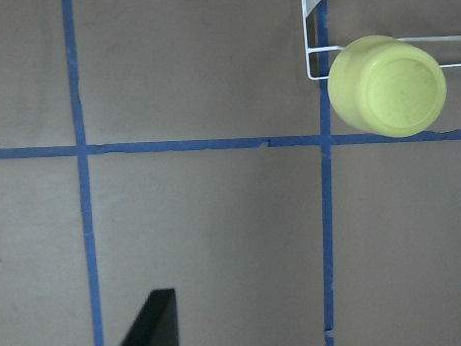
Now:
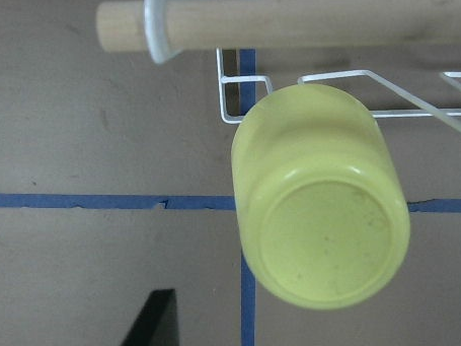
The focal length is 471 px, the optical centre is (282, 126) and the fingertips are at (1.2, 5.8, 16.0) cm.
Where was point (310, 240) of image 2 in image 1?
[393, 94]
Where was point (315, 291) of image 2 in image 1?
[397, 122]
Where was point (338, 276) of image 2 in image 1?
[410, 113]
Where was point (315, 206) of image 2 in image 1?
[395, 74]
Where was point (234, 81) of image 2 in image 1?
[315, 51]
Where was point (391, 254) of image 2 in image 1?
[437, 98]
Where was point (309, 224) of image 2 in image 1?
[392, 84]
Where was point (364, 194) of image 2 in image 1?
[421, 65]
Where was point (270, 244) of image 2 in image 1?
[372, 95]
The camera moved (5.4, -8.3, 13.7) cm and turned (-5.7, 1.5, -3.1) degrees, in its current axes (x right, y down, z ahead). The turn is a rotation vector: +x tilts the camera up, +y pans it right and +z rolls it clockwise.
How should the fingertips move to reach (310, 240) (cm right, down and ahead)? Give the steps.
Same point in image 1: (393, 94)
Lens distortion: small
Corrected for the turn = (393, 94) rotated by (5.7, -1.5, 3.1) degrees = (384, 53)
Disparity in y = 53 - 240 = -187 px
Pixels from centre = 53 - 126 = -73 px
Depth = (focal length * move down - pixels from centre * move ahead) / disparity = (471 * (-8.3) - (-73) * 13.7) / (-187) = (-3909.3 - (-1000.1)) / (-187) = -2909.2 / (-187) = 15.6 cm
Right of the camera = (x - centre x) * depth / focal length = (310 - 282) * 15.6 / 471 = 0.9 cm
Down from the camera = (y - centre y) * depth / focal length = (240 - 126) * 15.6 / 471 = 3.8 cm
Offset = (right, down, depth) - fingertips = (0.9, 3.8, 15.6) - (1.2, 5.8, 16.0) = (-0.3, -2.0, -0.4) cm
Would closing now pinch that exact spot? no
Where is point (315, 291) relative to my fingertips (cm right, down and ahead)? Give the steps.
Same point in image 1: (397, 122)
Lens distortion: small
Corrected for the turn = (397, 122) rotated by (5.7, -1.5, 3.1) degrees = (386, 81)
Disparity in y = 81 - 291 = -210 px
Pixels from centre = 81 - 126 = -45 px
Depth = (focal length * move down - pixels from centre * move ahead) / disparity = (471 * (-8.3) - (-45) * 13.7) / (-210) = (-3909.3 - (-616.5)) / (-210) = -3292.8 / (-210) = 15.7 cm
Right of the camera = (x - centre x) * depth / focal length = (315 - 282) * 15.7 / 471 = 1.1 cm
Down from the camera = (y - centre y) * depth / focal length = (291 - 126) * 15.7 / 471 = 5.5 cm
Offset = (right, down, depth) - fingertips = (1.1, 5.5, 15.7) - (1.2, 5.8, 16.0) = (-0.1, -0.3, -0.3) cm
Would closing now pinch that exact spot? yes
